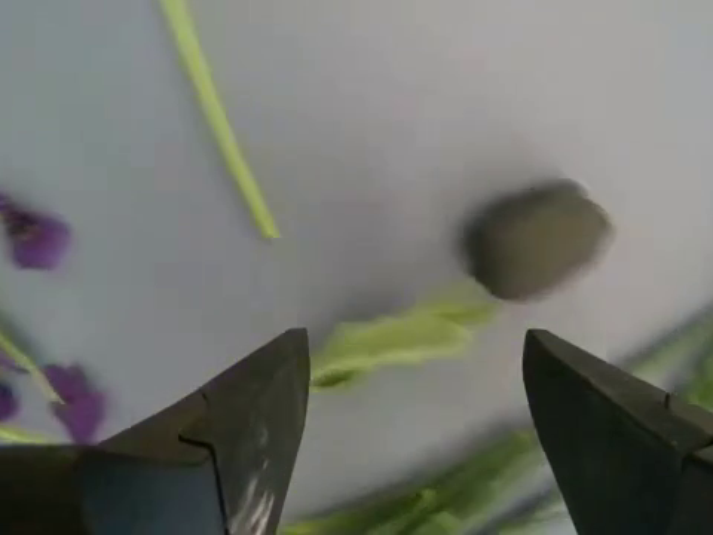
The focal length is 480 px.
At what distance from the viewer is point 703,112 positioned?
0.161m

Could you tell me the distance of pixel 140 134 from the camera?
173mm

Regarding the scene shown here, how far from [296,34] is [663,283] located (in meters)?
0.165

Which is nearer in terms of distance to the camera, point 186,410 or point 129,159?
point 186,410

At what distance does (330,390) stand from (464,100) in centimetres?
12.6

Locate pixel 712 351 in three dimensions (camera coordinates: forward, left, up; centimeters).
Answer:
(19.0, -14.7, -3.5)

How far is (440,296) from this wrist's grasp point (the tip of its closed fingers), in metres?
0.082

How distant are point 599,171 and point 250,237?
13.1 centimetres

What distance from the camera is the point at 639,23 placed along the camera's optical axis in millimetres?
153

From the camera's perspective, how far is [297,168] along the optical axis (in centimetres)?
17.4

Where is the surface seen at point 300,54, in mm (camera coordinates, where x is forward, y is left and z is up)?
(162, 19, 72)

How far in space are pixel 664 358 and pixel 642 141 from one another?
91 mm

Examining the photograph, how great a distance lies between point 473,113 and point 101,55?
12.8cm

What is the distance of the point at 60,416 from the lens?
0.210 meters

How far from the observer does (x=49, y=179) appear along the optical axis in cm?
18.0

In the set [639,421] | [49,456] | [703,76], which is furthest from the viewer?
[703,76]

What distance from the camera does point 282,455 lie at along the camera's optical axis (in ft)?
0.278

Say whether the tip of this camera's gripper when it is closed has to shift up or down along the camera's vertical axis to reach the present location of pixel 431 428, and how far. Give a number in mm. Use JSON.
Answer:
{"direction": "down", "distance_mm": 52}

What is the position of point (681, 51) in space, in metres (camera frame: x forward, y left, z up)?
(0.156, -0.109, 0.073)

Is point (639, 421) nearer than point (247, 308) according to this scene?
Yes

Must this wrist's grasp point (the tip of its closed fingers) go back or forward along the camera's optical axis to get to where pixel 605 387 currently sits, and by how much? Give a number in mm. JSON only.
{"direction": "back", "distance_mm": 34}

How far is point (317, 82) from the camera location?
165 mm

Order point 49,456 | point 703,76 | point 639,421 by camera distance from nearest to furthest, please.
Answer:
point 49,456, point 639,421, point 703,76

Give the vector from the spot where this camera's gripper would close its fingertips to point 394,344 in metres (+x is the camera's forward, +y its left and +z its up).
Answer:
(0.072, 0.000, -0.010)

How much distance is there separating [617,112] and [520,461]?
148 mm

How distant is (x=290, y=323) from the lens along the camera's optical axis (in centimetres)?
19.5

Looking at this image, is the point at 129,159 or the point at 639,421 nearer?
the point at 639,421
